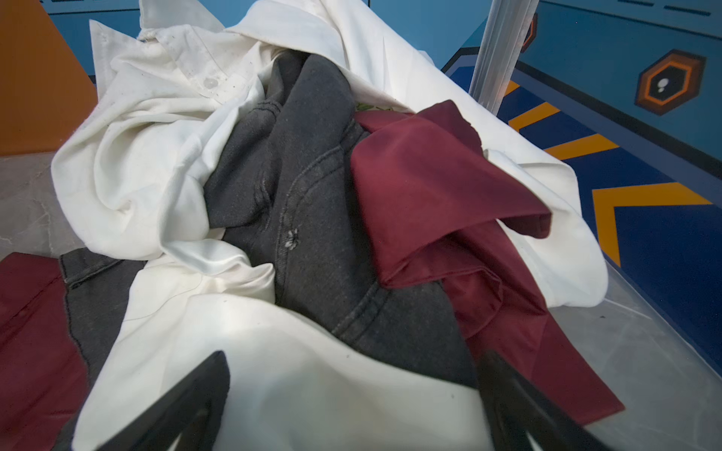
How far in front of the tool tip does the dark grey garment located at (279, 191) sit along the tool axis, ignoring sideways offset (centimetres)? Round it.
~6 centimetres.
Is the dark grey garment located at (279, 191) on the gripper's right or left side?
Left.
